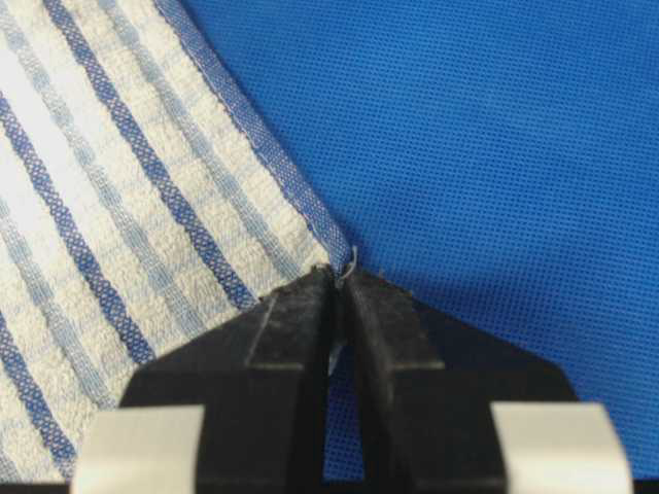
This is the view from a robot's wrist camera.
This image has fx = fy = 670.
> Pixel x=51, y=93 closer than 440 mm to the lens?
yep
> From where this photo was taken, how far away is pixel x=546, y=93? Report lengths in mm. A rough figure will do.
160 mm
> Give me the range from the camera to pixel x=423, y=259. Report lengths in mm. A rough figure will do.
154 mm
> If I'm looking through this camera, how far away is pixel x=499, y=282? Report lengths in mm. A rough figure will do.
152 mm
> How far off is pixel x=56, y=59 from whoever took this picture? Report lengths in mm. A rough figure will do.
178 mm
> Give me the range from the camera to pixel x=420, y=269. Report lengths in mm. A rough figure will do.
154 mm
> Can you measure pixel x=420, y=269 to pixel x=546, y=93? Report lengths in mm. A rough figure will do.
53 mm
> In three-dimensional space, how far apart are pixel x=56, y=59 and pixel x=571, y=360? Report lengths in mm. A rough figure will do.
152 mm
